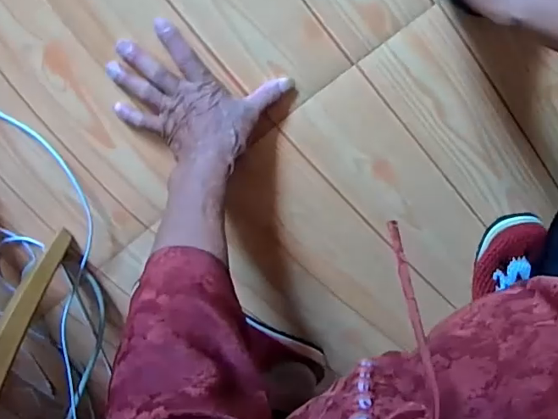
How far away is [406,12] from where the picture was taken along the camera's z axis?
0.465 meters

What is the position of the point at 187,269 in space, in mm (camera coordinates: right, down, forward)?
(-67, 45, 375)

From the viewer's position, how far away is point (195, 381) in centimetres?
32.0

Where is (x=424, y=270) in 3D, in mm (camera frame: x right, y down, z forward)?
(179, 80, 636)

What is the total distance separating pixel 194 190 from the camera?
42.7 cm

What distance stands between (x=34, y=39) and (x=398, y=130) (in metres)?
0.398

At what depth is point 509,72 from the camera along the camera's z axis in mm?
499

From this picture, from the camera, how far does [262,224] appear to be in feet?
1.945

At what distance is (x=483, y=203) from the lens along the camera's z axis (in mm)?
589

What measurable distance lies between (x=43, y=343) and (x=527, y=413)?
675 millimetres

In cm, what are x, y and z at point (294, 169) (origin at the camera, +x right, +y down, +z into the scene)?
(1.7, -4.3, 55.6)

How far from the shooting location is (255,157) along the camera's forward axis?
548mm

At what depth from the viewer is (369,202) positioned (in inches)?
22.88

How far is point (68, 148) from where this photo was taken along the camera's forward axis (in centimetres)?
53.6
